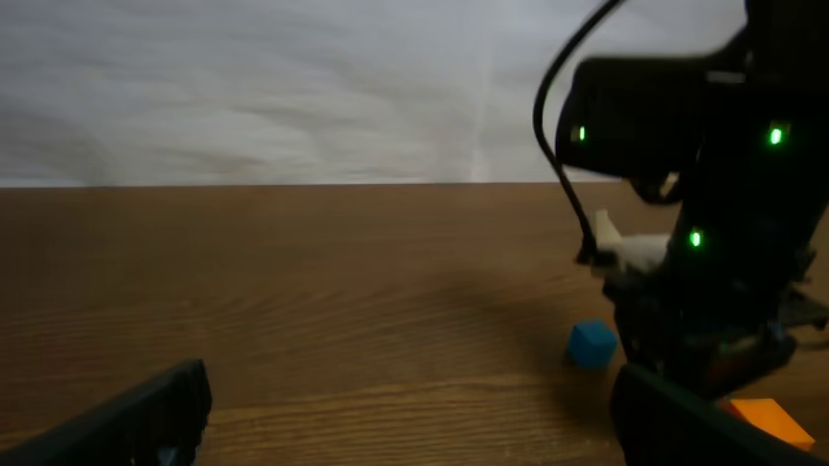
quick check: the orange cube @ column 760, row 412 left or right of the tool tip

I'd say right.

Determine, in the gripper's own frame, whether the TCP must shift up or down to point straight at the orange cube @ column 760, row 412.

In the gripper frame, pointing straight at the orange cube @ column 760, row 412 requires the gripper to move down.

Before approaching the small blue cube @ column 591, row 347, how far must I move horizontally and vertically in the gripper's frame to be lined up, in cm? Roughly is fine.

Move the gripper 14 centimeters to the right and 16 centimeters down.

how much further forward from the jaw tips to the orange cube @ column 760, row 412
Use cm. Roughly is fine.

13 centimeters along the approach axis.

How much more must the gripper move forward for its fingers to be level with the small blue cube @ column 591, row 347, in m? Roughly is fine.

Something like 0.20 meters.

